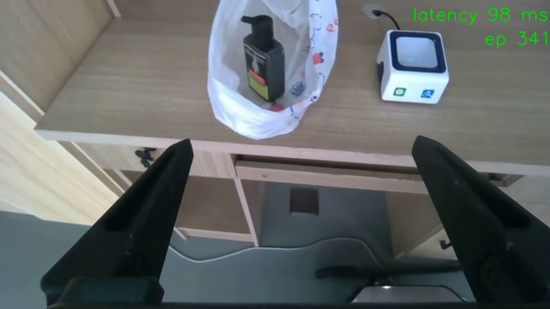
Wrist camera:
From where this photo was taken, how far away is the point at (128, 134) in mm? 444
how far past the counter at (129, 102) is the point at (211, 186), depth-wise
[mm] 548
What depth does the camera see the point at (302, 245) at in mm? 1036
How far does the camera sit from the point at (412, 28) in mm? 586
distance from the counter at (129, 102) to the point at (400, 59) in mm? 445
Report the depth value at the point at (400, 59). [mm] 446
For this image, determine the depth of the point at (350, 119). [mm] 454
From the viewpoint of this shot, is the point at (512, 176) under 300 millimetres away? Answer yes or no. No
